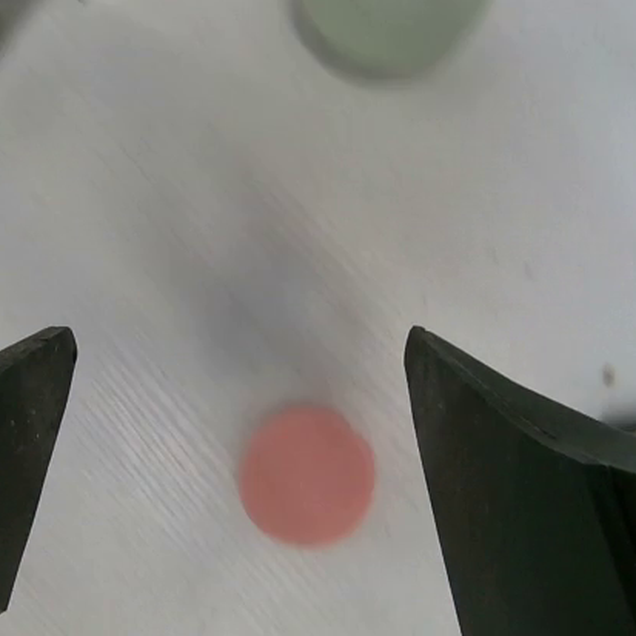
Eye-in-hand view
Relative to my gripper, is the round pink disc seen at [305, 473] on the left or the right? Right
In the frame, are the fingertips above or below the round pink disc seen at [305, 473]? Above
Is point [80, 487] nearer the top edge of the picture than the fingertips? No
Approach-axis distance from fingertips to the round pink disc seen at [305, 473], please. Roughly 7 millimetres
